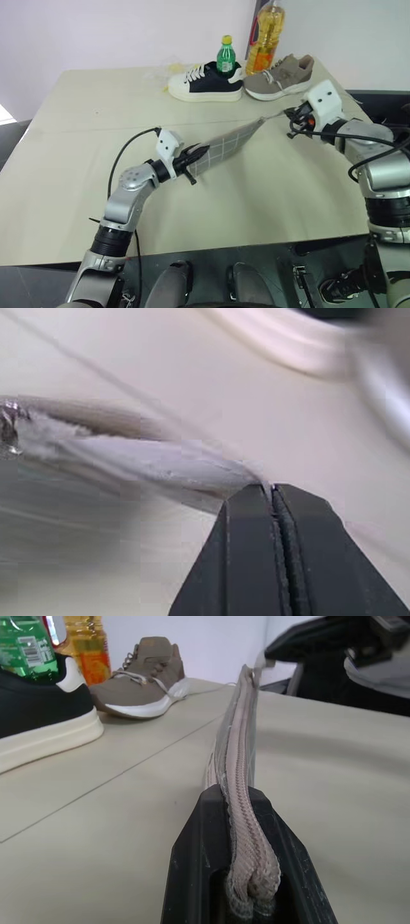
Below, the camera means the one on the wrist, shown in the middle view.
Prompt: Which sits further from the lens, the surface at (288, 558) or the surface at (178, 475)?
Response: surface at (178, 475)

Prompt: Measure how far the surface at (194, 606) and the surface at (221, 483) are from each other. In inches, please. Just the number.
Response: 1.4

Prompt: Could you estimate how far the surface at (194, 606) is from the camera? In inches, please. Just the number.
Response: 2.5

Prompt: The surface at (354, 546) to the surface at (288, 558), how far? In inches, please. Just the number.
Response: 0.4

